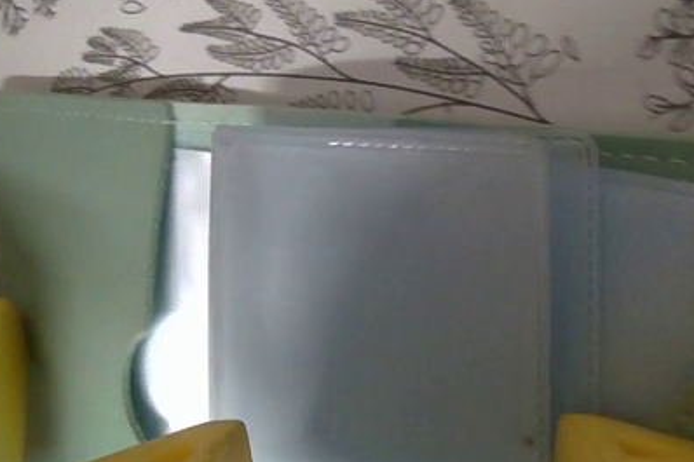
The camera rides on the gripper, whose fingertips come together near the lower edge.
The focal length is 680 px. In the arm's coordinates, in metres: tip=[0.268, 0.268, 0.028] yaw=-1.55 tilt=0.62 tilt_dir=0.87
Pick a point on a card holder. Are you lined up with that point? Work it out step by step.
Card holder: at (382, 316)
Going straight down, the gripper lands at: (428, 430)
Gap right in the image ≈ -0.006 m
Gap up in the image ≈ 0.016 m
Image right, in the arm's axes = (cos(yaw), sin(yaw)) = (cos(-1.55), sin(-1.55)) = (0.021, -1.000)
Image up, in the arm's axes = (-sin(yaw), cos(yaw)) = (1.000, 0.021)
Move = gap right × image right + gap up × image up = -0.006 × (0.021, -1.000) + 0.016 × (1.000, 0.021) = (0.016, 0.006) m
New position = tip + move = (0.268, 0.268) + (0.016, 0.006) = (0.284, 0.274) m
Distance to move = √(0.016² + 0.006²) = 0.017 m
Lined up (within 0.02 m)? 0.017 < 0.02, so yes
